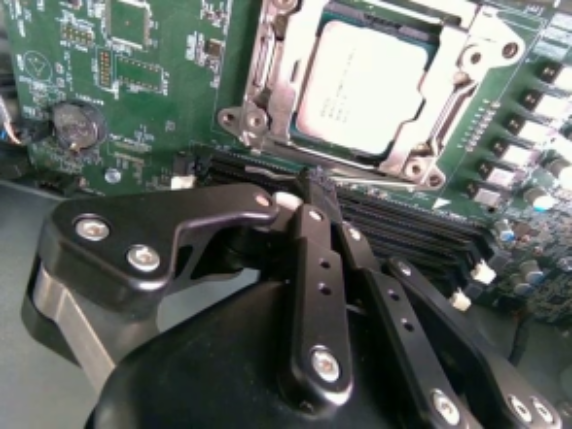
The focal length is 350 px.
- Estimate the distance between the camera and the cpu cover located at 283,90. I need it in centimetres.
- 13.6 cm.
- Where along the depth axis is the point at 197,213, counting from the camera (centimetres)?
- 9.2 cm.
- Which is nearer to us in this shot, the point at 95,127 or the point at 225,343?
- The point at 225,343.
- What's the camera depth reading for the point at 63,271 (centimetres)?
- 6.8 cm.
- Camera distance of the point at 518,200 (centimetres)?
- 15.8 cm.
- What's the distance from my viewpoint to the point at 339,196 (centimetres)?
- 16.5 cm.
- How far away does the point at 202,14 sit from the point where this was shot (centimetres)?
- 13.1 cm.
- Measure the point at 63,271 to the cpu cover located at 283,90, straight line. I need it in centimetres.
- 9.9 cm.
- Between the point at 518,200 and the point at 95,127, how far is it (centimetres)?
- 19.3 cm.
